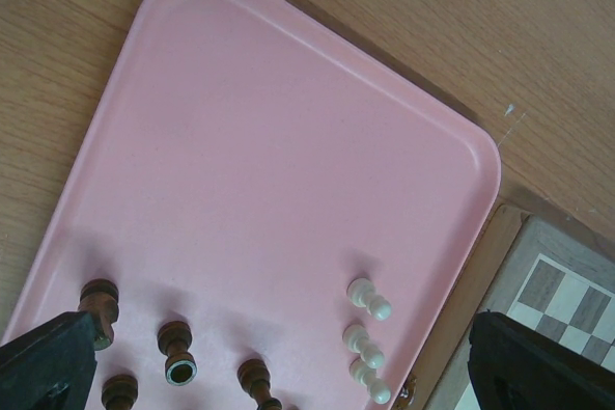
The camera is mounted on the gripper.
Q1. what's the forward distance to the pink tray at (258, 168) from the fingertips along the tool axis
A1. 117 mm

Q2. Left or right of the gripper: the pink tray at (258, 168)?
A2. left

